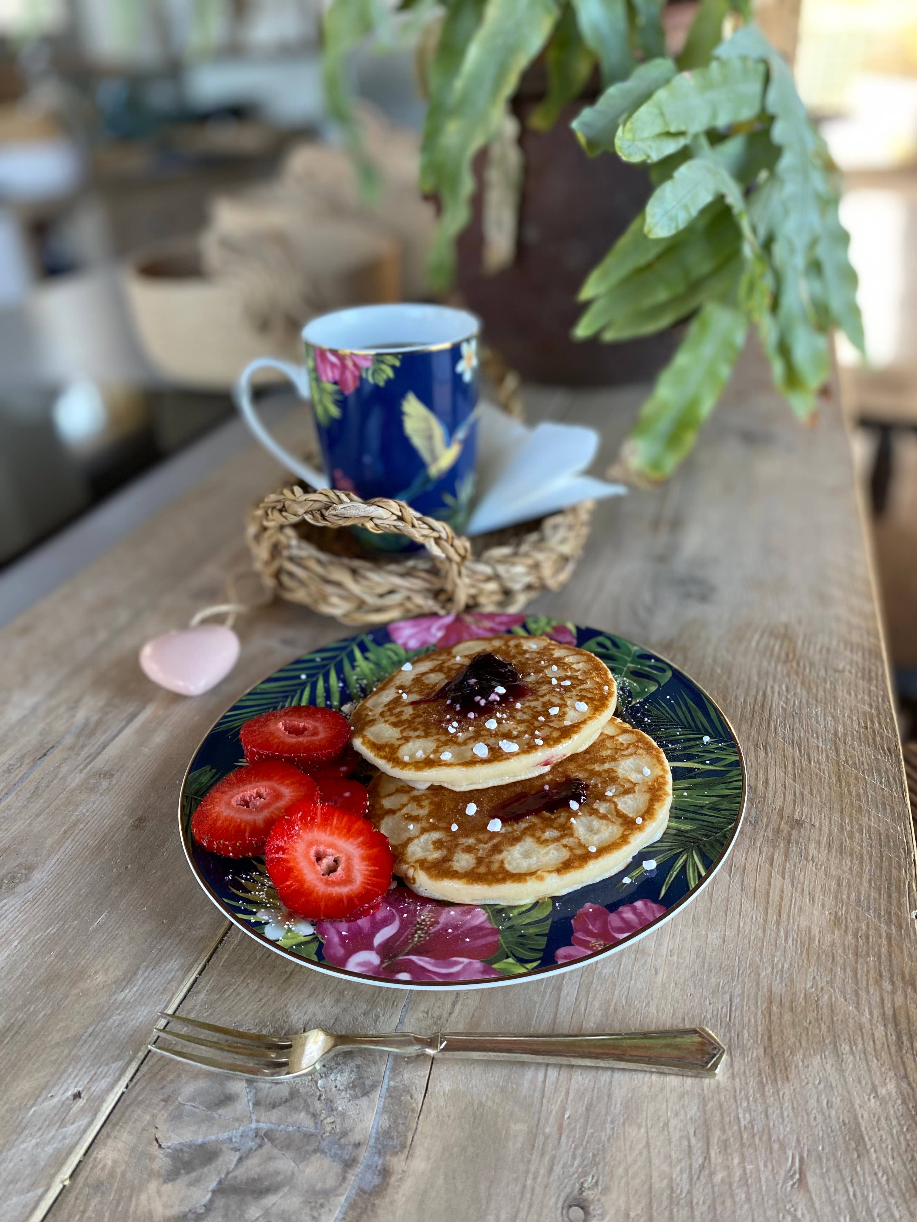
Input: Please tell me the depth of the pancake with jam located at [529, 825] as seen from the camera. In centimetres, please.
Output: 45.1 centimeters, roughly.
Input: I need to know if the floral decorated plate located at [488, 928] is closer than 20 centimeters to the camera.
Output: Nope
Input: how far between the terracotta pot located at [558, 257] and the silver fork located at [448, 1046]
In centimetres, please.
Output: It comes to 56.7 centimeters.
